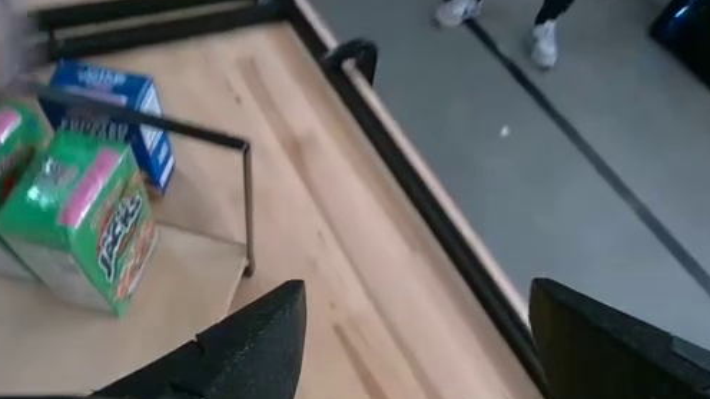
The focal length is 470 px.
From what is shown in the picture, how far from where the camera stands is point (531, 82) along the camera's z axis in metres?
1.984

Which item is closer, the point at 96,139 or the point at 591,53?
the point at 96,139

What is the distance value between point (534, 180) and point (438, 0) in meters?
1.046

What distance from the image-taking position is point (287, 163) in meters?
0.513

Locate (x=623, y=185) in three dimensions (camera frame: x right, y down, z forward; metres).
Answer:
(1.028, -0.055, 1.731)

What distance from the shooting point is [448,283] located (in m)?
0.460

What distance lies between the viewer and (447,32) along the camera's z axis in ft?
6.828

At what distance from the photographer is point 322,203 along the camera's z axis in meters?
0.491

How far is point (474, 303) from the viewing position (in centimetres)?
45.3

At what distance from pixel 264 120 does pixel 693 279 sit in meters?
1.660

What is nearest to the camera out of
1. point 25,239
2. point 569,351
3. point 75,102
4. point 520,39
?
point 569,351

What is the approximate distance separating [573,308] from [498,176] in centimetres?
165.0

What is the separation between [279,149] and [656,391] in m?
0.484

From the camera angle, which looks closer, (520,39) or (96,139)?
(96,139)

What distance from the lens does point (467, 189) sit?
1610mm

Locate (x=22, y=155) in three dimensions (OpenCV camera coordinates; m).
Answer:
(-0.206, -0.027, 0.299)

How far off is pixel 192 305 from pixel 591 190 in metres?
1.670

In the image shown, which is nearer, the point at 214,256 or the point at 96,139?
the point at 96,139

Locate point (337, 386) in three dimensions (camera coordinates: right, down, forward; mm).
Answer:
(-15, 160, 392)

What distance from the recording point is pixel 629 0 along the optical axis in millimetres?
2504

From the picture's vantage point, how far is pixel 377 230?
1.583 feet

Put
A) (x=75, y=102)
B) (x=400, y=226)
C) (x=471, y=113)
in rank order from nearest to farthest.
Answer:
(x=75, y=102)
(x=400, y=226)
(x=471, y=113)

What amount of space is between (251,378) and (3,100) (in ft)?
1.008
